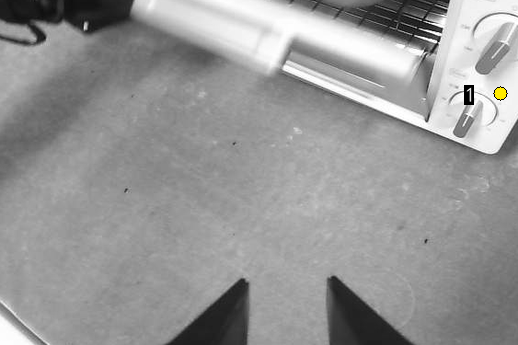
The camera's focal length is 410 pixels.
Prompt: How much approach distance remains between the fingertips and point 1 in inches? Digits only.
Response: 7.9

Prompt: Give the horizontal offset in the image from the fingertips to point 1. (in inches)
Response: 6.1 to the right

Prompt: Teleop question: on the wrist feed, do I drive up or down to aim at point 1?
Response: up

